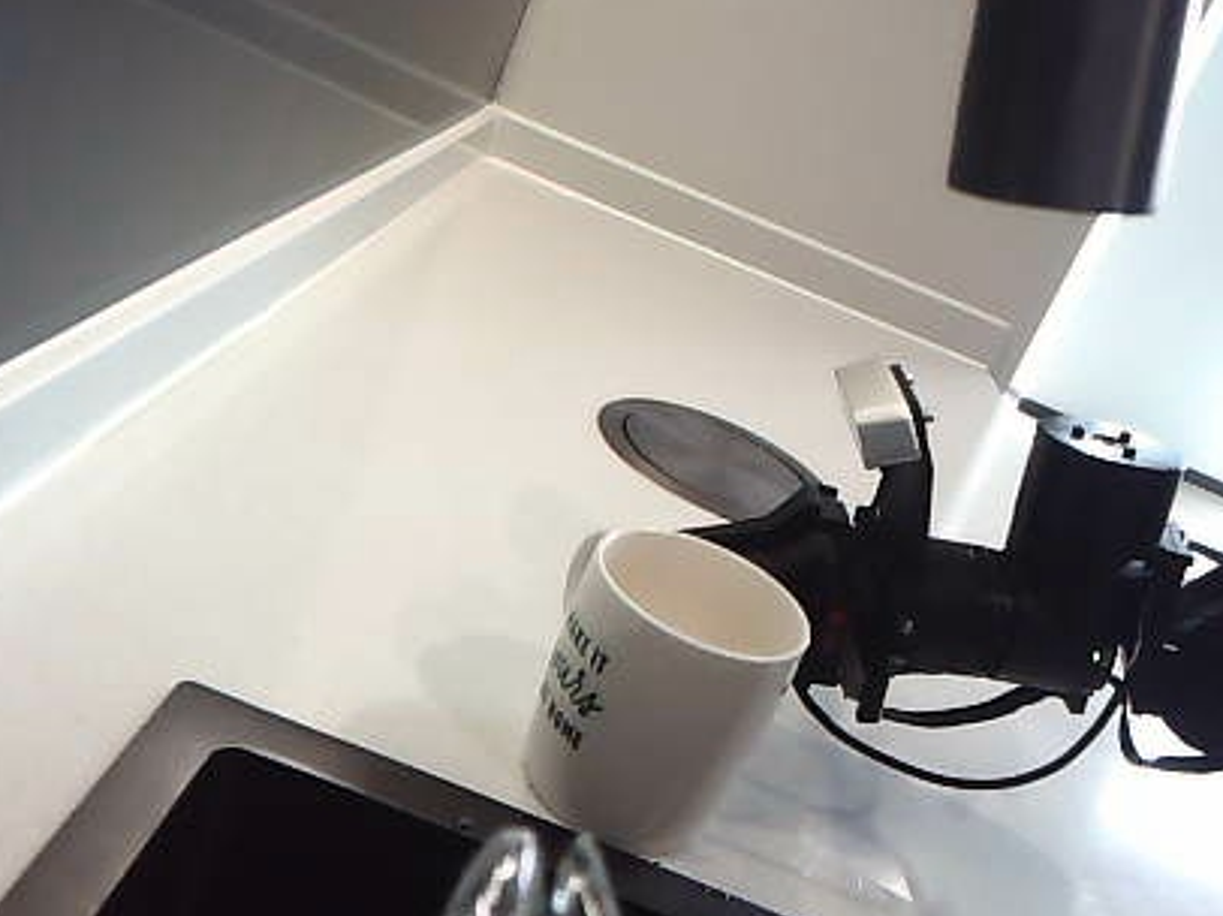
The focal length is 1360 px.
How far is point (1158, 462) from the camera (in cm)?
57.1
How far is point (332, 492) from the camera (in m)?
0.654
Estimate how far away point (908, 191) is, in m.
1.328
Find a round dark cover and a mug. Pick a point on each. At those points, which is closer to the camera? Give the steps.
Round dark cover: at (700, 447), depth ≈ 88.1 cm
Mug: at (661, 685), depth ≈ 46.6 cm
Comparison: 46.6 < 88.1
Answer: mug
